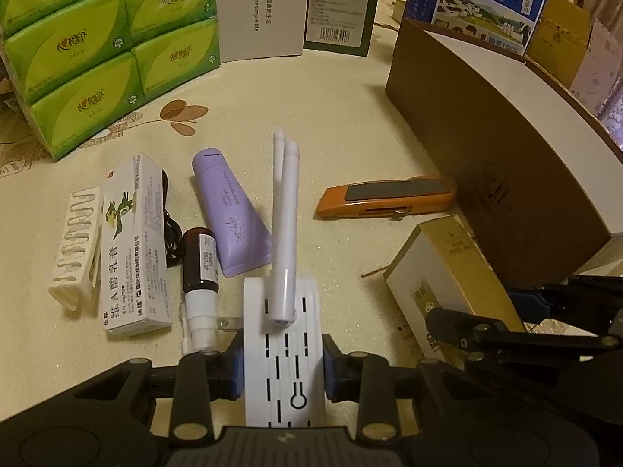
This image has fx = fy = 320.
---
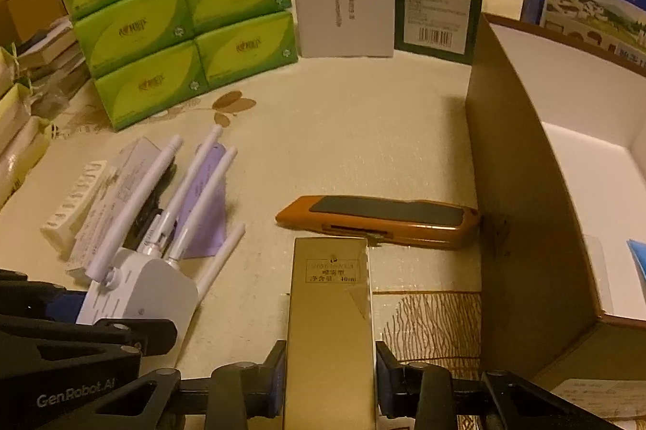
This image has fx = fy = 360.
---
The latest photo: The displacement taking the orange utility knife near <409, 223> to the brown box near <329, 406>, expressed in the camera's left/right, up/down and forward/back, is 5 centimeters left, 8 centimeters down and 12 centimeters back.
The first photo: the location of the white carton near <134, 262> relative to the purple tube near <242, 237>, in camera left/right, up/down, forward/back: 6 centimeters left, 2 centimeters down and 5 centimeters back
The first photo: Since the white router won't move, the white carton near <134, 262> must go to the right in the image to meet it.
